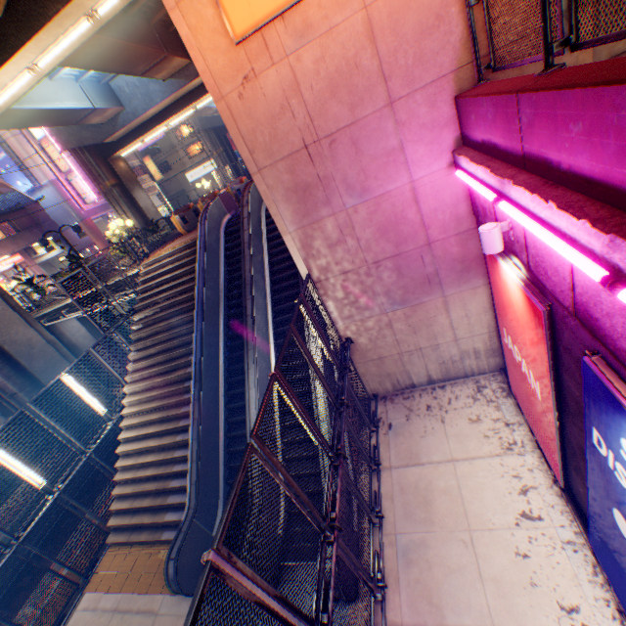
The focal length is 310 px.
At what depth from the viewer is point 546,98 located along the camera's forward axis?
2.85 meters

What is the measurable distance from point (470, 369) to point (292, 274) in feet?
20.9

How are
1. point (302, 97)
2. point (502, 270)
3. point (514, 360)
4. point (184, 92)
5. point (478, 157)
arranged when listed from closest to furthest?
point (478, 157) → point (502, 270) → point (302, 97) → point (514, 360) → point (184, 92)

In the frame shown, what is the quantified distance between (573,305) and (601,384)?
0.86 meters

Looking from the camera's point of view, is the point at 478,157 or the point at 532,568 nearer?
the point at 478,157

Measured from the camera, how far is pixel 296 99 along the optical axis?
243 inches

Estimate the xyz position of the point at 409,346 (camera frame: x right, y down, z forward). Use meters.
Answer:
(2.79, 0.98, 9.05)

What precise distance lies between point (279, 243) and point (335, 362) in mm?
5696

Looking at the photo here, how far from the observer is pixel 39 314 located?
1728 centimetres

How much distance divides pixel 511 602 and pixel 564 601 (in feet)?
2.61

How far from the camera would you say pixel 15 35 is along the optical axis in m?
7.77

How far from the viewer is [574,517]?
576cm

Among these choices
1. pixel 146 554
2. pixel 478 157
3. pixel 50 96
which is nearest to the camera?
pixel 478 157

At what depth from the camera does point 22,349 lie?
15.1 metres

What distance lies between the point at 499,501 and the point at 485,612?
1.93 metres

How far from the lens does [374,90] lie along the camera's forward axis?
5.92 m

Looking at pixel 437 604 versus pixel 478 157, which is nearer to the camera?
pixel 478 157

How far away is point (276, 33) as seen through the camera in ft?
18.6

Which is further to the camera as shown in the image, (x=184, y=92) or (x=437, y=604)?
(x=184, y=92)

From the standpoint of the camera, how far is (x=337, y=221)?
7.37 m

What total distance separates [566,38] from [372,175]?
373cm

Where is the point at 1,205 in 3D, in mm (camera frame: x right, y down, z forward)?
(-27200, -9351, 27328)

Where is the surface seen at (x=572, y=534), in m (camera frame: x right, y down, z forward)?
(4.71, 4.02, 5.68)
